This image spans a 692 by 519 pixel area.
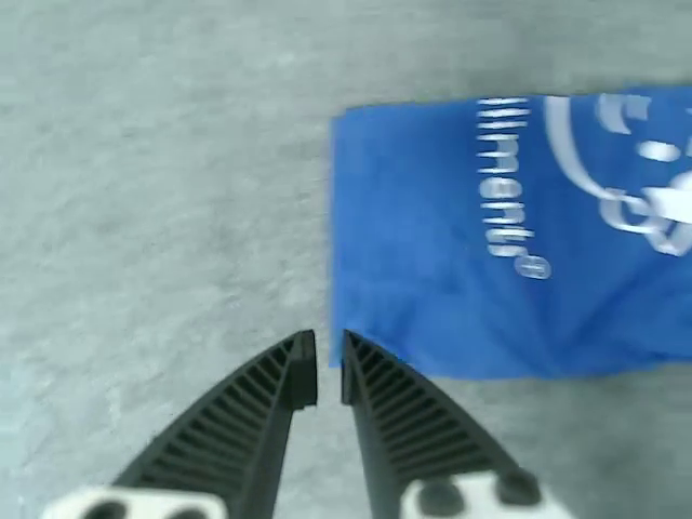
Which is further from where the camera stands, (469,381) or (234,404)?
(469,381)

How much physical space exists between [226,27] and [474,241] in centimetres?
19.6

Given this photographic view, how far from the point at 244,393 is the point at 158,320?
212 mm

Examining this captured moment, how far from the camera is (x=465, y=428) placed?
92mm

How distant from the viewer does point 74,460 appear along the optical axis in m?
0.301

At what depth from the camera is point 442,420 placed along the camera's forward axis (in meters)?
0.095

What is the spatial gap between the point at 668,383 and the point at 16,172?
40.2 cm

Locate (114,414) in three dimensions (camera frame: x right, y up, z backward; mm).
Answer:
(-139, -94, -298)

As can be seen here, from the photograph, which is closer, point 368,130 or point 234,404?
point 234,404

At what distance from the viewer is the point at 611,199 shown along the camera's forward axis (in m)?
0.255

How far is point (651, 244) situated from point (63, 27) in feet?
1.227

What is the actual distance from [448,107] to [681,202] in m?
0.129

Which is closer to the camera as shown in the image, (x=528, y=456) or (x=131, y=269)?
(x=528, y=456)

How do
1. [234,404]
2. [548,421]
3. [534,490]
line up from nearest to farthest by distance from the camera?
[534,490] → [234,404] → [548,421]

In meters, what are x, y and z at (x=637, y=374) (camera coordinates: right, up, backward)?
(0.151, -0.058, -0.251)

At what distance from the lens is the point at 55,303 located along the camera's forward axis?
0.308 metres

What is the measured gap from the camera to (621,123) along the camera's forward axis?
0.256 meters

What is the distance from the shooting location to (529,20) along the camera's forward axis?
267mm

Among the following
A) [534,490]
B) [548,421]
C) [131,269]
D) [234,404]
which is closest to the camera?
[534,490]

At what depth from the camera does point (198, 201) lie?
0.969 ft

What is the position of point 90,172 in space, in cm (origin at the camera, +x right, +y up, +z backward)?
(-15.9, 5.5, -30.8)

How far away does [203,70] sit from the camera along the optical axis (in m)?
0.298

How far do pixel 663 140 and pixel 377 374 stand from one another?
0.226m
